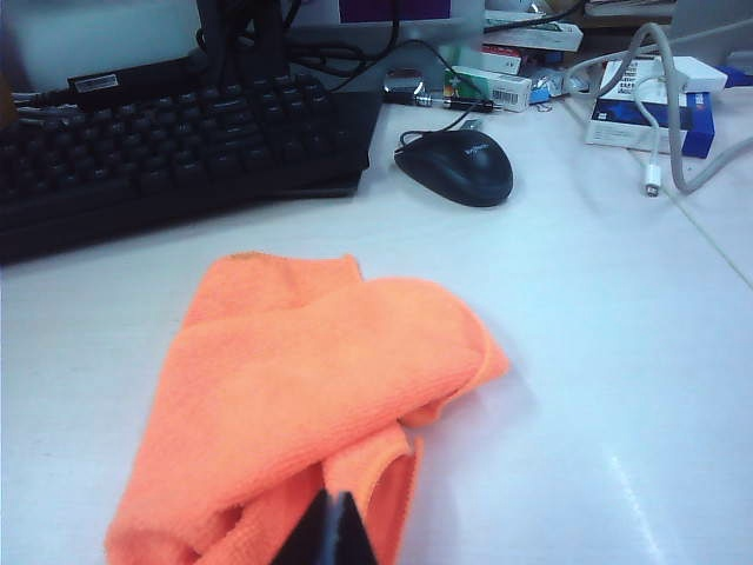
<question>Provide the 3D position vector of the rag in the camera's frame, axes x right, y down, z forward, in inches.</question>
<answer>[-1.1, 1.8, 8.8]</answer>
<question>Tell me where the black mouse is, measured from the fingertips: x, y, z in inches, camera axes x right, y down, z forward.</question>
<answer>[2.4, -4.9, 11.7]</answer>
